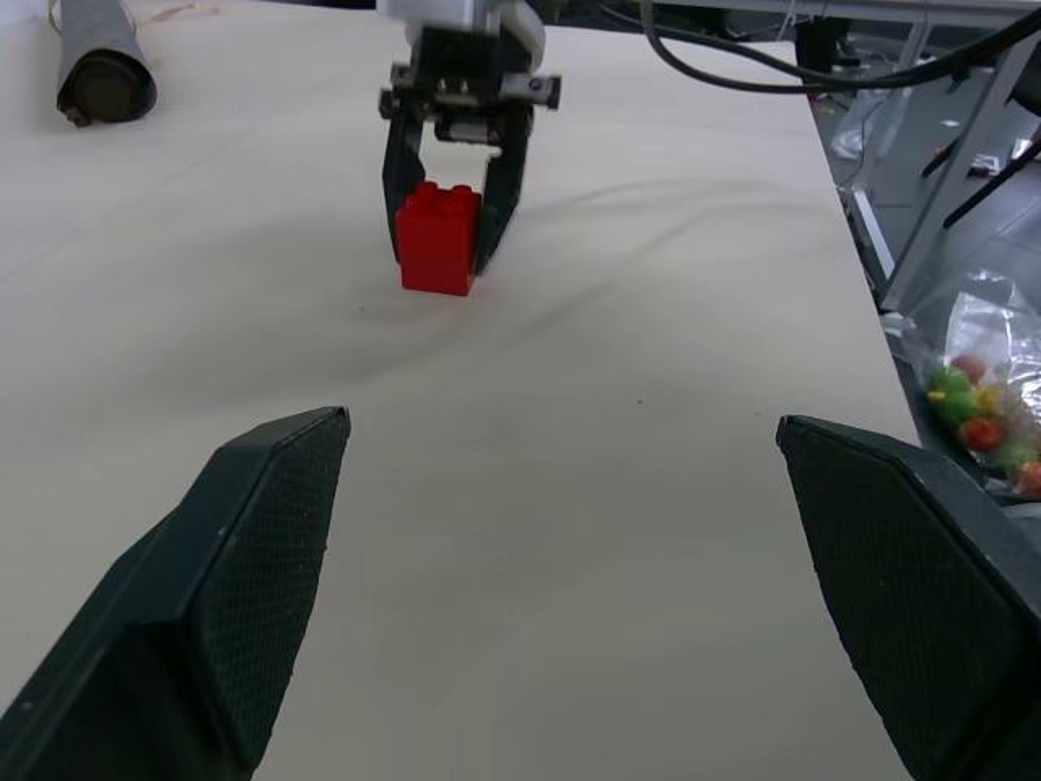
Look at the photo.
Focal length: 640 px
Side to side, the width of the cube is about 0.03 metres.
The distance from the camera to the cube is 0.28 metres.
